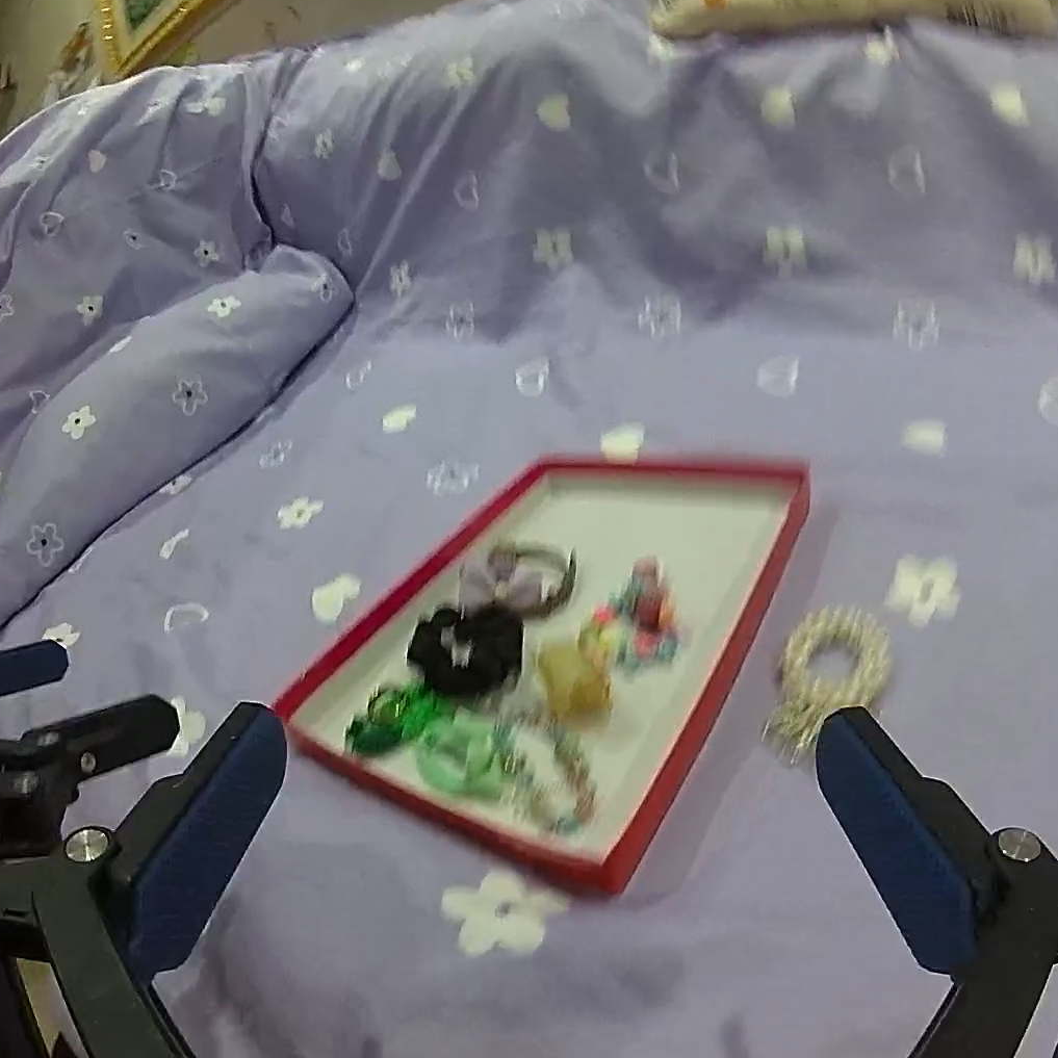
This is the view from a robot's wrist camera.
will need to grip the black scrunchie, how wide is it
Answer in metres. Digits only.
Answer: 0.06
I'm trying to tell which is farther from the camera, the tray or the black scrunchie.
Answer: tray
